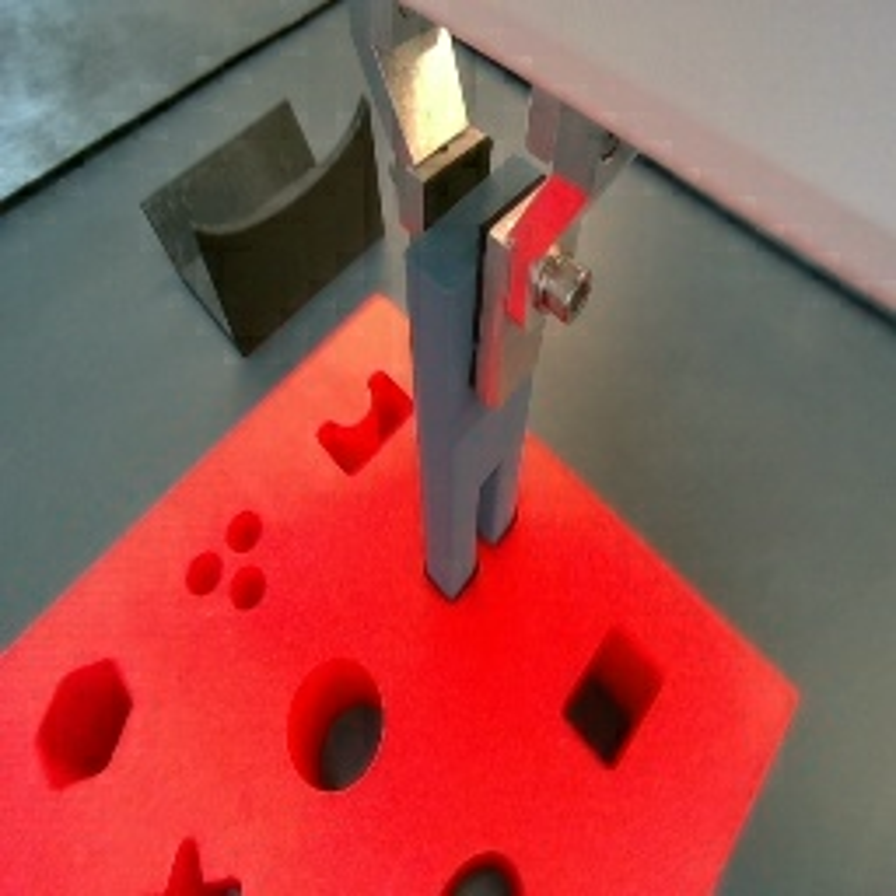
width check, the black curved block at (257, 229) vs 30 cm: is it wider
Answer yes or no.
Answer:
No
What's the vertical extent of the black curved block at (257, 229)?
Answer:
6.7 cm
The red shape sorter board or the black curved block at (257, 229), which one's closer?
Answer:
The red shape sorter board
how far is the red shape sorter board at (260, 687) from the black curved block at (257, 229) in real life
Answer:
19.2 cm
